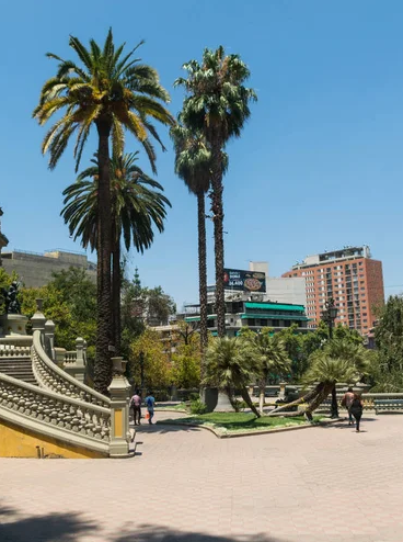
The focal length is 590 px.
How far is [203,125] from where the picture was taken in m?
37.8

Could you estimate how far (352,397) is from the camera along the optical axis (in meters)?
26.1

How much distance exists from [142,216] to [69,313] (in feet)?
58.9

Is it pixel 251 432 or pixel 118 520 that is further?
pixel 251 432

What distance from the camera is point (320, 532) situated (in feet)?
28.3

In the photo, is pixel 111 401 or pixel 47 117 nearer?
pixel 111 401

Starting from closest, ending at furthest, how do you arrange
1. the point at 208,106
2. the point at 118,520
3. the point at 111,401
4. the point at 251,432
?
1. the point at 118,520
2. the point at 111,401
3. the point at 251,432
4. the point at 208,106

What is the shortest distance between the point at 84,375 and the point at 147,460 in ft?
56.0

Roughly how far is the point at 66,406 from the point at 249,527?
9.48 metres

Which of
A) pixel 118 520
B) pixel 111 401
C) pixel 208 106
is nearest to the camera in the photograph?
pixel 118 520

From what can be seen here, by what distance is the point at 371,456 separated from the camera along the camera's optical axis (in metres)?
16.3

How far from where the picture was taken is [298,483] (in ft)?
41.3

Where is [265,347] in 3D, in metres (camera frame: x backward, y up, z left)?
(-31.22, -4.04, -3.40)

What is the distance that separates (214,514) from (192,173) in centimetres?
3381

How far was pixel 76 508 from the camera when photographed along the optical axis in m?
10.5

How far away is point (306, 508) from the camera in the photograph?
10.2m

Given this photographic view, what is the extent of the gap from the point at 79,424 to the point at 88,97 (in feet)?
43.7

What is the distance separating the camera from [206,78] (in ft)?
121

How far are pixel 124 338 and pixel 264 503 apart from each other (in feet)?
158

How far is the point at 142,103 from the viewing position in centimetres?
2462

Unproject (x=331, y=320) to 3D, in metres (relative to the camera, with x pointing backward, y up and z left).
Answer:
(-37.49, -3.18, -8.27)

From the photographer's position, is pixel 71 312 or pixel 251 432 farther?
pixel 71 312

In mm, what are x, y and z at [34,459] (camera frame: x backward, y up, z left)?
(-16493, -5278, 4694)
